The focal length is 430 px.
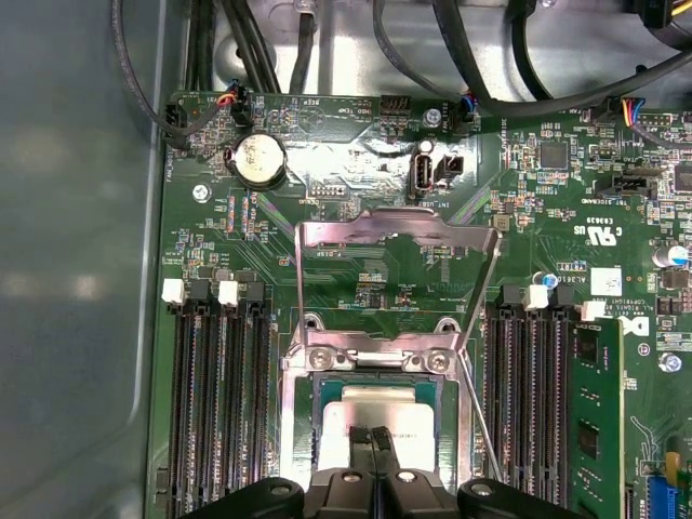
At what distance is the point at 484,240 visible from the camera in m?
0.128

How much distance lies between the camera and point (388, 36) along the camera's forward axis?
0.196 metres

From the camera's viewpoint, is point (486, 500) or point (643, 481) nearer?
point (486, 500)

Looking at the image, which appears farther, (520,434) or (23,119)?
(520,434)

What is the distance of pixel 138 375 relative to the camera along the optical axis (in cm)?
16.4

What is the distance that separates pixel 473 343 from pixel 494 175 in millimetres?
70

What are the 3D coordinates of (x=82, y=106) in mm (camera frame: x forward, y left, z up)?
(124, 77, 46)

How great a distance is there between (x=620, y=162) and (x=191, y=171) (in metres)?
0.180

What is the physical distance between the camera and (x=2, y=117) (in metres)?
0.095

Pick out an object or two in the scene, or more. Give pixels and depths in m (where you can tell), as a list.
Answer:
- green circuit board [325,271]: 0.174 m
- cpu cover [395,229]

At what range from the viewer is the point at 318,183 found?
177 millimetres

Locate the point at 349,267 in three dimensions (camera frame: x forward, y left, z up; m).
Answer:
(0.175, -0.001, -0.001)

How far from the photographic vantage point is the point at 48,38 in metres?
0.109

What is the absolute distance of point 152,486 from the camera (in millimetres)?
166

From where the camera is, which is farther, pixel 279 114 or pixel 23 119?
pixel 279 114

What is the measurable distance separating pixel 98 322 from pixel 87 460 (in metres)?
0.043

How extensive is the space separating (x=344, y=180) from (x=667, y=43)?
0.463 feet

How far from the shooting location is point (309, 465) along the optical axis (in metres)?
0.166
